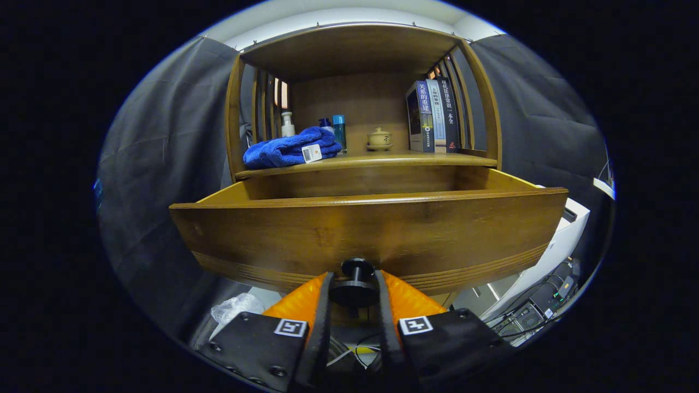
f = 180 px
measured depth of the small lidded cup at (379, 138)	532 mm
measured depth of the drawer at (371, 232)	142 mm
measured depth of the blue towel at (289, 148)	300 mm
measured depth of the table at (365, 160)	297 mm
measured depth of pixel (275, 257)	162 mm
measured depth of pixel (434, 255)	146 mm
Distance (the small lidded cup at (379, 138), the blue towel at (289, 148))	330 mm
